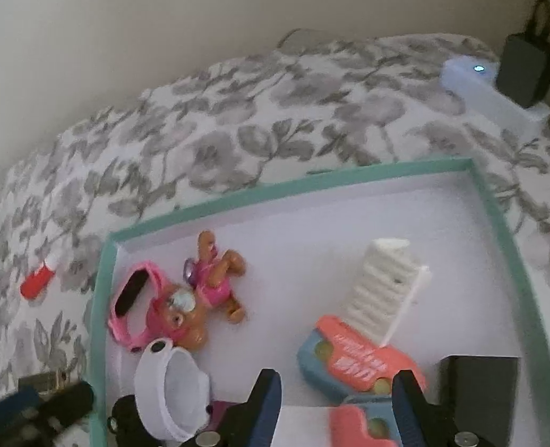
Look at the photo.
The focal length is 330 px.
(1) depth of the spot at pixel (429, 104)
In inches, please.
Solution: 11.3
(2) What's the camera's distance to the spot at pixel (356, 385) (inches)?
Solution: 5.9
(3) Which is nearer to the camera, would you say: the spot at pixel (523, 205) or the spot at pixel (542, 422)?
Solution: spot at pixel (542, 422)
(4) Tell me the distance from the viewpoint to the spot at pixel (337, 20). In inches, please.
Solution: 16.0
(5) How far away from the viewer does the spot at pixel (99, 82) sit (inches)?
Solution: 18.6
